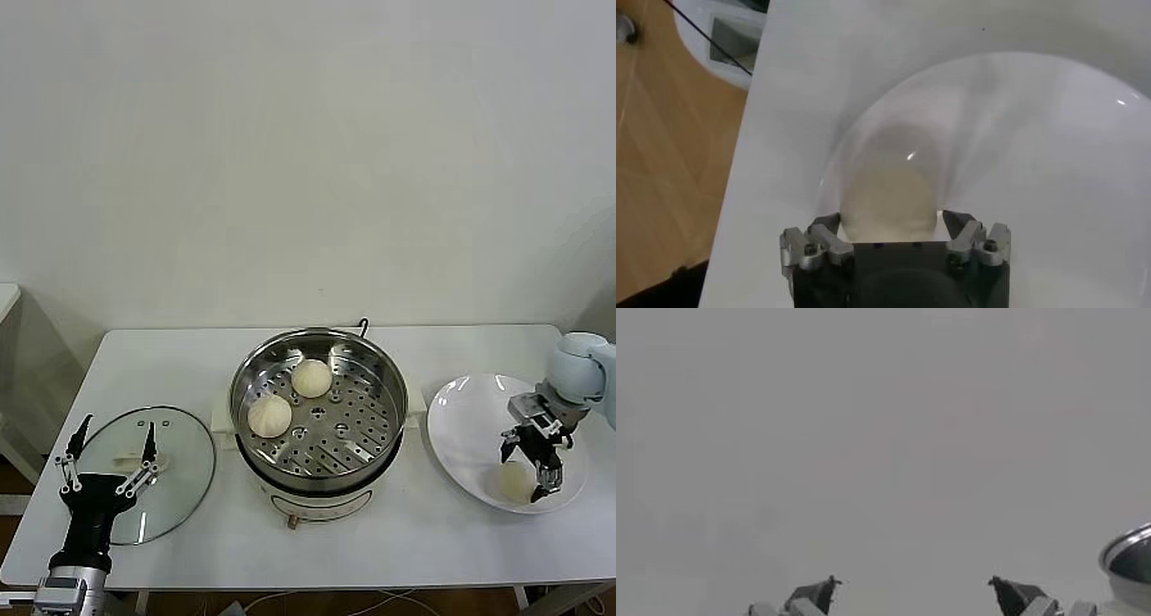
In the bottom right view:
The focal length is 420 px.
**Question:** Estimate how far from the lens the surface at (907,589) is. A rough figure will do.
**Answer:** It's roughly 26 inches from the lens.

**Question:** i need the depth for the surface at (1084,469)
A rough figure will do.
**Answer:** 25 inches.

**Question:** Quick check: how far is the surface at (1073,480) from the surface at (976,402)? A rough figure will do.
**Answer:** Close to 8 inches.

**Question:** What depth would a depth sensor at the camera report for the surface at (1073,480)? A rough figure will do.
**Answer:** It's roughly 25 inches from the lens.

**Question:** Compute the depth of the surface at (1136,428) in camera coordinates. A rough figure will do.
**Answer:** Around 25 inches.

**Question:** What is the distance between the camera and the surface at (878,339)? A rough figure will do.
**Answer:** It's about 27 inches away.

